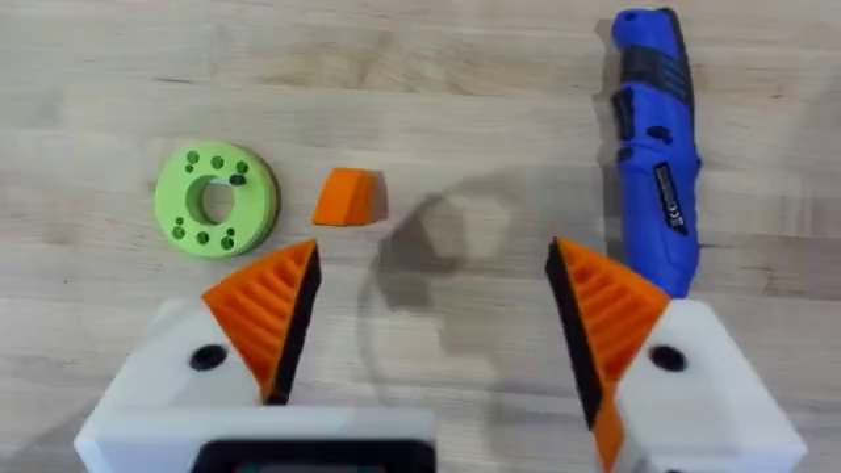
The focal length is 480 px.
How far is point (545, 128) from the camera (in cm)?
36.4
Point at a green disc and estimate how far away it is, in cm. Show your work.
Position in the image: (212, 162)
Opposite edges: (154, 199), (276, 199)
Apparent span = 276 - 154 = 122 px
Physical span ≈ 9.2 cm
Distance from the camera = focal length * physical span / apparent span = 480 * 9.2 / 122 = 36.2 cm
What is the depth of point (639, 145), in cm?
32.6
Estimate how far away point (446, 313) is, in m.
0.371
